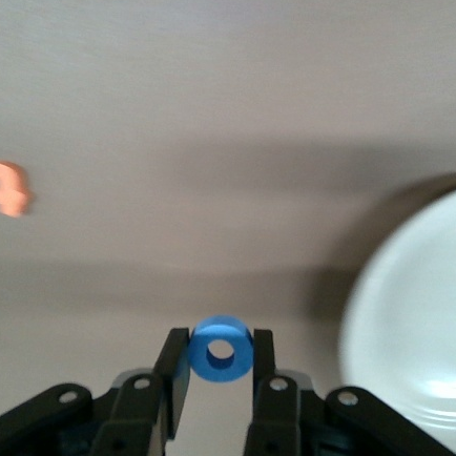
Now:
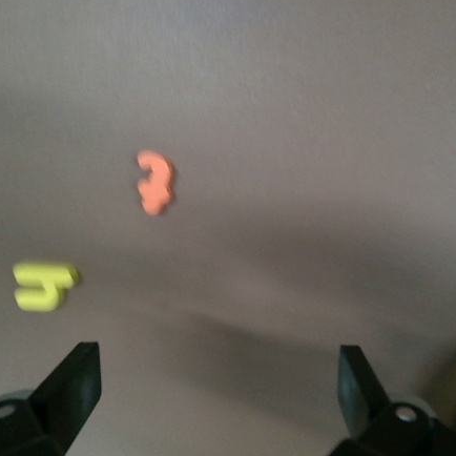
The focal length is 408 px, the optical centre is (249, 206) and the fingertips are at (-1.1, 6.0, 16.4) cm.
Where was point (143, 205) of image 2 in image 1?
[3, 210]
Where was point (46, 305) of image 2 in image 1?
out of view
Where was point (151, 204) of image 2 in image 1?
[10, 208]
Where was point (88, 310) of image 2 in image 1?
out of view
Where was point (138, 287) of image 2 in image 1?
[31, 283]
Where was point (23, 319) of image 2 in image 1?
out of view
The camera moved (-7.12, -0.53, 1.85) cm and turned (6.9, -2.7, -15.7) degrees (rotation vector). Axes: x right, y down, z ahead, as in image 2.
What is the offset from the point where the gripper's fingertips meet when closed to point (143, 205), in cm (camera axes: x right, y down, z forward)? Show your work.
Same point in image 1: (3, 210)
Lens distortion: small
With the camera's turn undone = (3, 210) rotated by (-6.9, 2.7, 15.7) degrees = (30, 195)
Shift in x = 30 - 143 = -113 px
Pixels from centre = 30 - 249 = -219 px
Depth = (focal length · move right - pixels from centre · move ahead) / shift = (408 · (-7.12) - (-219) · 1.85) / (-113) = (-2904.96 - (-405.15)) / (-113) = -2499.81 / (-113) = 22.1 cm
Right of the camera = (x - centre x) · depth / focal length = (143 - 249) · 22.1 / 408 = -5.7 cm
Down from the camera = (y - centre y) · depth / focal length = (205 - 206) · 22.1 / 408 = -0.1 cm
Offset = (right, down, depth) - fingertips = (-5.7, -0.1, 22.1) - (-1.1, 6.0, 16.4) = (-4.6, -6.1, 5.7) cm
Between the fingers? no
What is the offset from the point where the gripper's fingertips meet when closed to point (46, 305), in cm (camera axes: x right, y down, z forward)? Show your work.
Same point in image 1: out of view, so can't triangulate
Depth ≈ 22.7 cm
Right of the camera = (x - centre x) · depth / focal length = (46 - 249) · 22.7 / 408 = -11.3 cm
Down from the camera = (y - centre y) · depth / focal length = (305 - 206) · 22.7 / 408 = 5.5 cm
Offset = (right, down, depth) - fingertips = (-11.3, 5.5, 22.7) - (-1.1, 6.0, 16.4) = (-10.2, -0.5, 6.3) cm
Between the fingers? no
